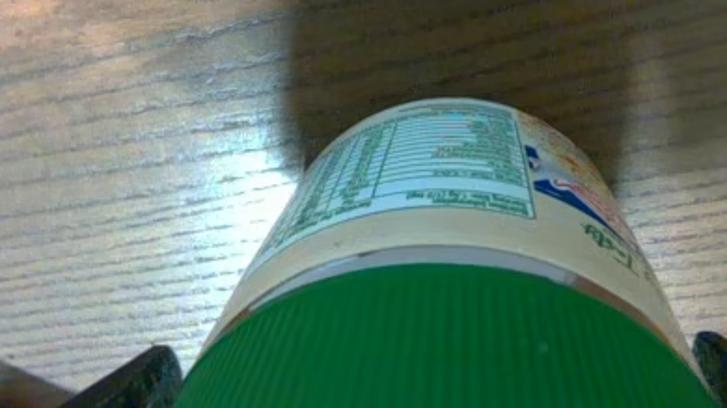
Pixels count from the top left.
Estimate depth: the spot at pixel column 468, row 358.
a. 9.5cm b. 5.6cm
b.
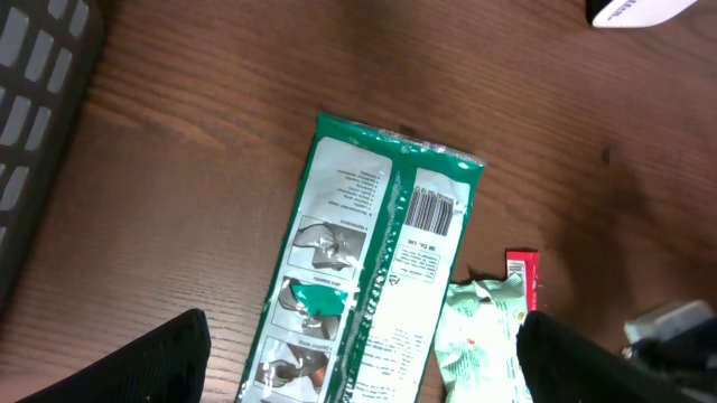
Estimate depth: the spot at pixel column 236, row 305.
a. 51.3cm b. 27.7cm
b.
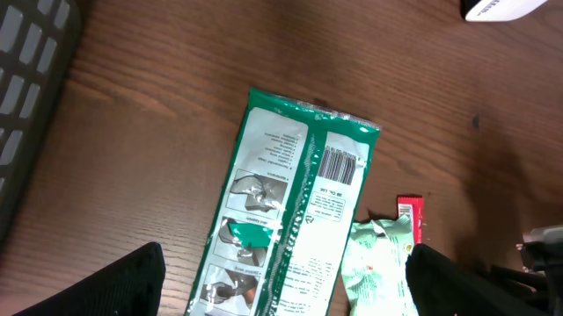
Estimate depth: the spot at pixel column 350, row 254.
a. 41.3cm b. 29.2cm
b.
